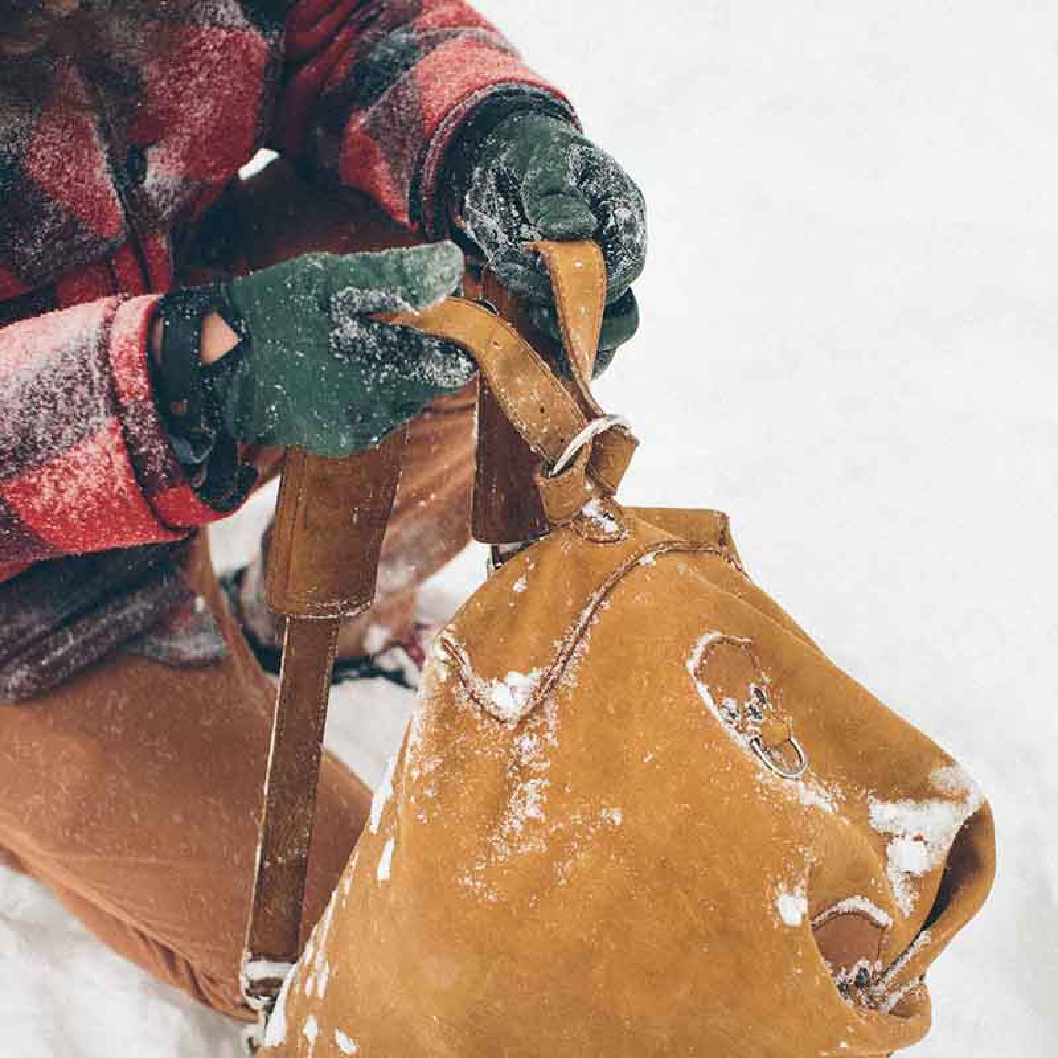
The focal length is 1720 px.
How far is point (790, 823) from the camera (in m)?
0.845
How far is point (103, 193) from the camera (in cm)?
103.9
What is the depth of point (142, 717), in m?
1.155
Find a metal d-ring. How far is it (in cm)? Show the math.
Location: (585, 439)
Edge pixels: (548, 471), (623, 415)
Size in the image = √((623 - 548)² + (471 - 415)²) = 94 px
True size ≈ 4.8 cm
Distance from the camera = focal length · true size / size in the image = 1720 · 4.8 / 94 = 87.8 cm
